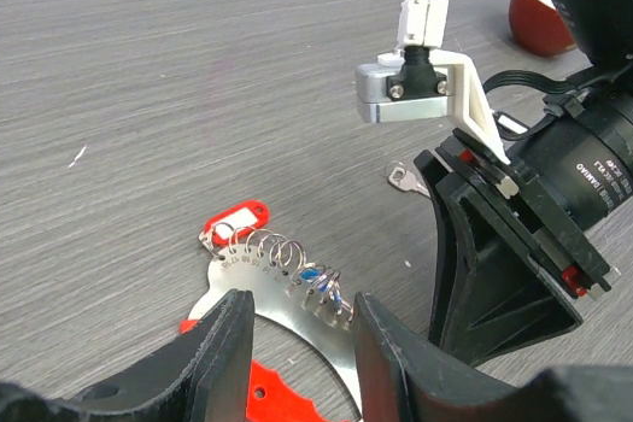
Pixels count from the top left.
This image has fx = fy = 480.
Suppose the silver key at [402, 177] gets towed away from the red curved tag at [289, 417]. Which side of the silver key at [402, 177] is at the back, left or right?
Left
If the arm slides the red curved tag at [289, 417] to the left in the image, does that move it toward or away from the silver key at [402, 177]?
Away from
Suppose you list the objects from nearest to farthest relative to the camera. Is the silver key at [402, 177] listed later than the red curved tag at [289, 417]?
Yes
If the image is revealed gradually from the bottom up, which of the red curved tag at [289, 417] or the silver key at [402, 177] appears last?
The silver key
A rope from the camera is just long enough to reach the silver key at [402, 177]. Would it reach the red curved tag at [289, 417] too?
Yes
